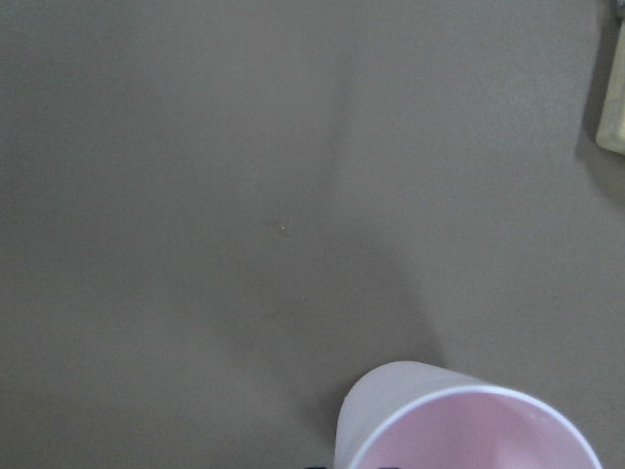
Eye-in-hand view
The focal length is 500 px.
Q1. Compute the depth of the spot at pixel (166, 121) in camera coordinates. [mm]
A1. ~215 mm.

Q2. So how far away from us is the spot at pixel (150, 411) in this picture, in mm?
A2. ~209 mm.

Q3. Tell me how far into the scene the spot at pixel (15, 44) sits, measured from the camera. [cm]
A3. ~21.2 cm.

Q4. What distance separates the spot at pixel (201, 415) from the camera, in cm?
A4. ~21.0 cm.

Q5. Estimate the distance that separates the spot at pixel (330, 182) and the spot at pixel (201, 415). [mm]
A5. ~113 mm.

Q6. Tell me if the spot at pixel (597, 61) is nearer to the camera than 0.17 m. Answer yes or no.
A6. No.

